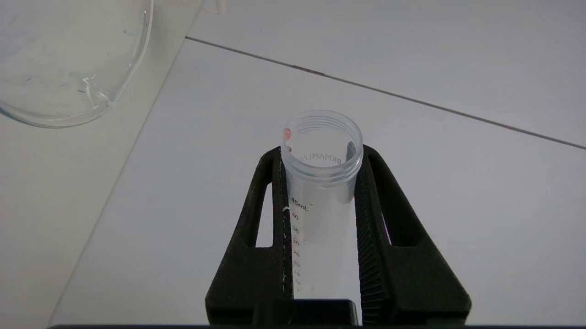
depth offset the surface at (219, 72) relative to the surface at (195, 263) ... 8 centimetres
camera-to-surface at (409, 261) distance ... 10 centimetres
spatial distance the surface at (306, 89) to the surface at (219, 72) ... 11 centimetres
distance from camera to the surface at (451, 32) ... 46 centimetres
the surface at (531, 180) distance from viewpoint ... 39 centimetres
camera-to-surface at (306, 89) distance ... 40 centimetres
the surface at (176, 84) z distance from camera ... 37 centimetres
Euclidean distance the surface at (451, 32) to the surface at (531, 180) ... 25 centimetres
